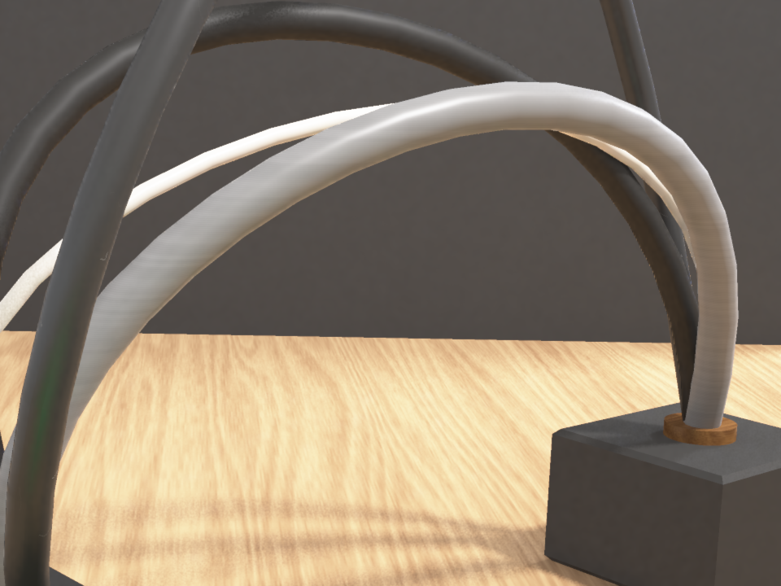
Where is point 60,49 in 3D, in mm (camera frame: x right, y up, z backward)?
(-183, 135, -859)

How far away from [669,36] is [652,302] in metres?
0.157

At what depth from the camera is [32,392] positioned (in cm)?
31.5

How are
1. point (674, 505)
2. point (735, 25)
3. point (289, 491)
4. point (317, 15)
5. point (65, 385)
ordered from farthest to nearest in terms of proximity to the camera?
1. point (735, 25)
2. point (289, 491)
3. point (674, 505)
4. point (317, 15)
5. point (65, 385)

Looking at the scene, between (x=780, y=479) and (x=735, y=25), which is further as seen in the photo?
(x=735, y=25)

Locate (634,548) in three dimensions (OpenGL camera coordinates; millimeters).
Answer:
(81, -85, -517)

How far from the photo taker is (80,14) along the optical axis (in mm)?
857

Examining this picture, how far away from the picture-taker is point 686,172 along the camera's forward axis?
1.474 ft

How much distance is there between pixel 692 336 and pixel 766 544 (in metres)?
0.073

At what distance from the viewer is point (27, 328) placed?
34.83 inches

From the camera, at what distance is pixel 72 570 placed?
1.696 feet

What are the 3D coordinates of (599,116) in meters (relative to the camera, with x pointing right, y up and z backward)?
(0.056, 0.047, -0.418)

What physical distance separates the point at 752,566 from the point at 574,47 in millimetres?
451

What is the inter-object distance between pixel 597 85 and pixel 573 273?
110 millimetres

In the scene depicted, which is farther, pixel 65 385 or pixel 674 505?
pixel 674 505

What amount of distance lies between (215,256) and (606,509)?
0.213 meters

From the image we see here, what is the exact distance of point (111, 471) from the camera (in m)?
0.627

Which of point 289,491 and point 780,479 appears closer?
point 780,479

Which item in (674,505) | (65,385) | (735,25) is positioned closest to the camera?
(65,385)

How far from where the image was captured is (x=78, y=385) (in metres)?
0.351

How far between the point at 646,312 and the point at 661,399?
144mm

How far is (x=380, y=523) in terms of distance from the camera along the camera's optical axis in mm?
578

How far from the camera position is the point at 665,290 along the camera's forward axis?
51.3cm
